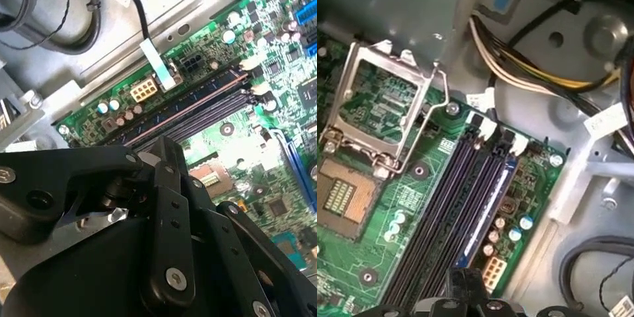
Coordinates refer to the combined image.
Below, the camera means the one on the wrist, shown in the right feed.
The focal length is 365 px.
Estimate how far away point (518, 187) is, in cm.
22.9
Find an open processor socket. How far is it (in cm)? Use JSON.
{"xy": [340, 194], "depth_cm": 22.5}
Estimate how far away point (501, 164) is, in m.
0.221
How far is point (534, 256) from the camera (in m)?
0.247
